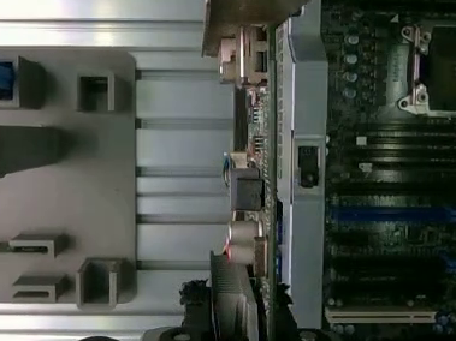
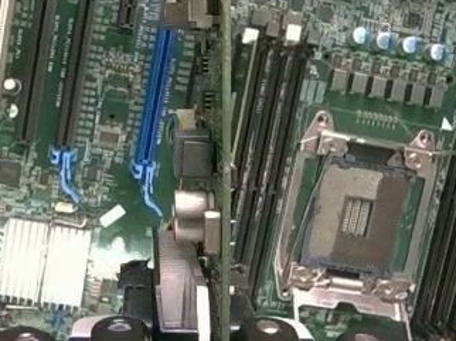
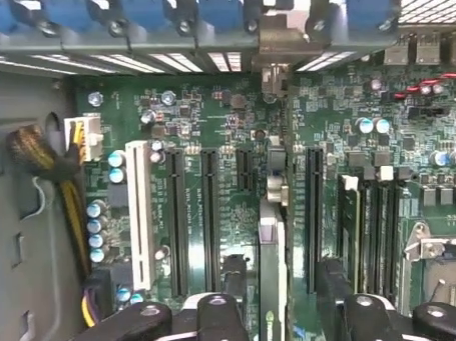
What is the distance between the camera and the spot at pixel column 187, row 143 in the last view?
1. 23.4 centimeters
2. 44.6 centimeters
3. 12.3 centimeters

1

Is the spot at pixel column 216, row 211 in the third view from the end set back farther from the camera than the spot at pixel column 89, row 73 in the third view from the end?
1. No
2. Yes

2

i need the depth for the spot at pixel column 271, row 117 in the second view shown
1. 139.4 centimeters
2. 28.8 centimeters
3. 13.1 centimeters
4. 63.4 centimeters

2

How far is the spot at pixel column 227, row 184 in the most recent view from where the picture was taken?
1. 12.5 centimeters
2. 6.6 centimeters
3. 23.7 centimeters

3

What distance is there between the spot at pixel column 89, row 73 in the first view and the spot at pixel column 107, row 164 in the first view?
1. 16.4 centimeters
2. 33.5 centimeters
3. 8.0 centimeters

3

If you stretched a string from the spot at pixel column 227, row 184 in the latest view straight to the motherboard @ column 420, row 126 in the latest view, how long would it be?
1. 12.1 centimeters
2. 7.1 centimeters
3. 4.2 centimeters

1

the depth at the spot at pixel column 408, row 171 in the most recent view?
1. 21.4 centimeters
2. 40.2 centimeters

1

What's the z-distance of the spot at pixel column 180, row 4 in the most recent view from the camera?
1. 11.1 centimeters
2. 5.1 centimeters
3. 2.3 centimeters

1

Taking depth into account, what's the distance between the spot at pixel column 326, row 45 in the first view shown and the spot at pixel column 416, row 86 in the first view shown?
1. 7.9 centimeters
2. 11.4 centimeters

1

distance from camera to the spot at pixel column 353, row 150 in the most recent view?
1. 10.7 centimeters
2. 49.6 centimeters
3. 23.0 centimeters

3

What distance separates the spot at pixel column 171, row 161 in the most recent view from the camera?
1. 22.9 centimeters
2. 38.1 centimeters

1

